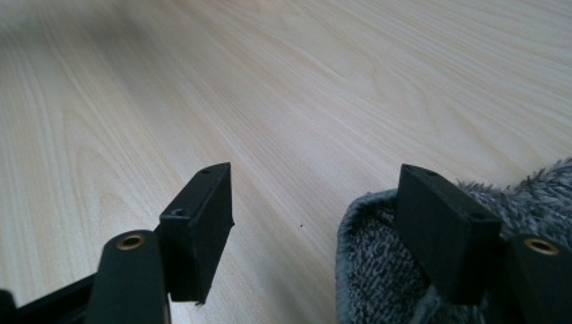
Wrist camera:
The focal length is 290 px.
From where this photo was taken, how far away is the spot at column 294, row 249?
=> 13.2 centimetres
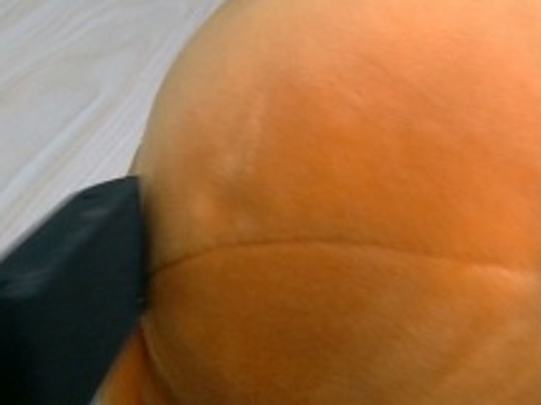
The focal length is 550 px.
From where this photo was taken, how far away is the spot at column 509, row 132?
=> 7.4 centimetres
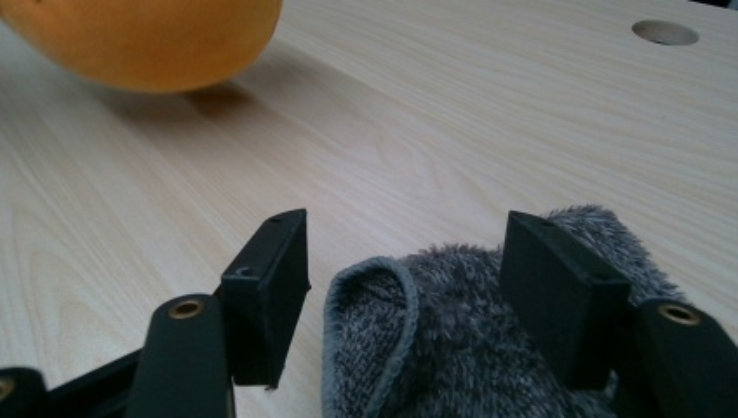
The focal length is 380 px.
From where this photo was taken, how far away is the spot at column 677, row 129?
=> 23.5 centimetres
